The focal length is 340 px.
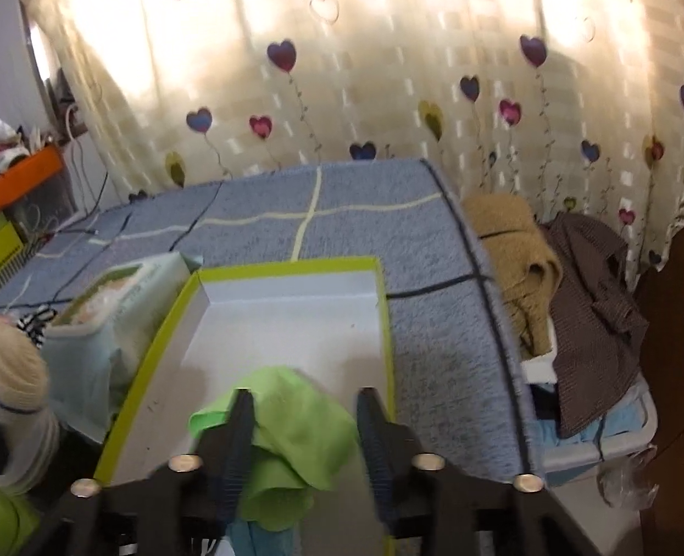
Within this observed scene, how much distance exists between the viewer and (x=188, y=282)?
0.255 m

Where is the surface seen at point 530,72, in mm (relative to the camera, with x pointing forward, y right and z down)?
(478, 364, -392)

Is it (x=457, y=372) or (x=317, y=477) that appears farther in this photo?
(x=457, y=372)

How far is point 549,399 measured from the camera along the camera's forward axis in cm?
45.0

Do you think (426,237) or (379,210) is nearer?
(426,237)

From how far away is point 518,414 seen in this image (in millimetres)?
160

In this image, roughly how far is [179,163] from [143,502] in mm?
626

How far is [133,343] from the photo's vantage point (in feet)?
0.610

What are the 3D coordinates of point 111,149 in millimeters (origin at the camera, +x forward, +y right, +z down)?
(520, -442, -270)

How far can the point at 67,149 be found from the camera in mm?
606

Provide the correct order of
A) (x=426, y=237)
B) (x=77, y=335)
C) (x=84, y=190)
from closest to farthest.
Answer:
1. (x=77, y=335)
2. (x=426, y=237)
3. (x=84, y=190)

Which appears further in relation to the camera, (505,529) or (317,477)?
(317,477)

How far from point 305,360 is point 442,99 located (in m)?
0.494

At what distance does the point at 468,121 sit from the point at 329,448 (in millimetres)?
558

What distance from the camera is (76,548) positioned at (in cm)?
3.3

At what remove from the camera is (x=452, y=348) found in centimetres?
20.8

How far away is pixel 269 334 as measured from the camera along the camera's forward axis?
9.64 inches

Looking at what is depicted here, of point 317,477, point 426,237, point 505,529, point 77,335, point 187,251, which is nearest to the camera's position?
point 505,529

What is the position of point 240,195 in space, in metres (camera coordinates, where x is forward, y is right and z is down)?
(0.482, -0.149, -0.127)

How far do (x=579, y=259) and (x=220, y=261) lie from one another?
632 millimetres

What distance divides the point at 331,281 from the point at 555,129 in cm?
60.3

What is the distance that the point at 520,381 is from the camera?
0.584ft

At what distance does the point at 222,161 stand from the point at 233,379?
46.3 cm
